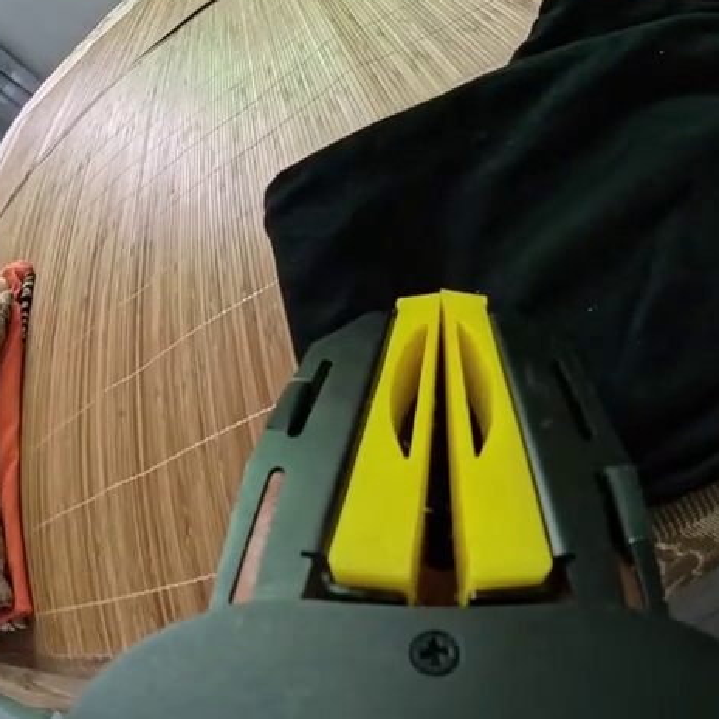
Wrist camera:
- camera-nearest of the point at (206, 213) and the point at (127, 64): point at (206, 213)
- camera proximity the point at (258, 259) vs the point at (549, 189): point at (549, 189)
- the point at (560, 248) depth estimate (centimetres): 16.5
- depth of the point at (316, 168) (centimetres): 23.1
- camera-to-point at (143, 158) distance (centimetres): 45.7
